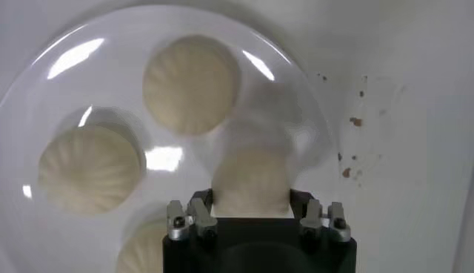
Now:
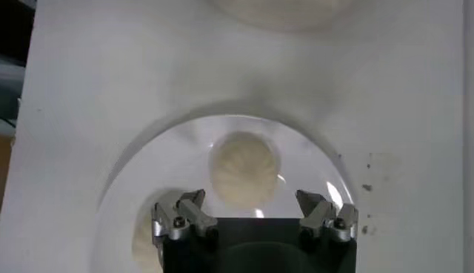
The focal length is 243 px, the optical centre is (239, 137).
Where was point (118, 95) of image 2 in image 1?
out of view
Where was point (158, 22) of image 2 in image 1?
out of view
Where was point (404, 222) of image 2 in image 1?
[398, 166]
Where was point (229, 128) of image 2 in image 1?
[172, 32]
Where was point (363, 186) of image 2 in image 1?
[351, 120]
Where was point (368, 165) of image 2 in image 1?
[361, 93]
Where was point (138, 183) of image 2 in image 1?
[54, 102]
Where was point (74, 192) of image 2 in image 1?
out of view
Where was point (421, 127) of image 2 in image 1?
[440, 45]
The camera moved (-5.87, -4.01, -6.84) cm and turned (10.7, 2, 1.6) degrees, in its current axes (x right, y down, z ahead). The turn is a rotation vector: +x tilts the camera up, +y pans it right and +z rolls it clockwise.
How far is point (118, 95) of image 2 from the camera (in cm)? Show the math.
In image 1: out of view, so can't triangulate
Depth ≈ 29.9 cm
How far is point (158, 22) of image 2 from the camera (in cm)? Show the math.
In image 1: out of view, so can't triangulate
Depth ≈ 31.2 cm
